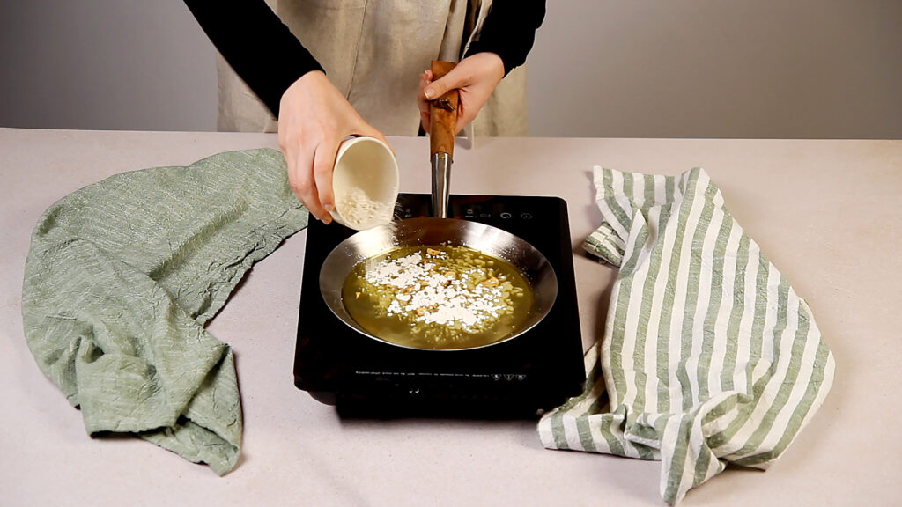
(1) Okay, and how long is the white ceramic bowl?
Solution: 9cm
(2) Please work out how wide the induction cooktop is.
Solution: 26cm
(3) Find the true width of the stainless steel frying pan @ (439, 231).
Solution: 22cm
(4) Would the folded cloth napkin @ (690, 338) go between two walls 60cm apart? Yes or no?
Solution: yes
(5) At what distance from the camera does the folded cloth napkin @ (690, 338) appear?
Solution: 130cm
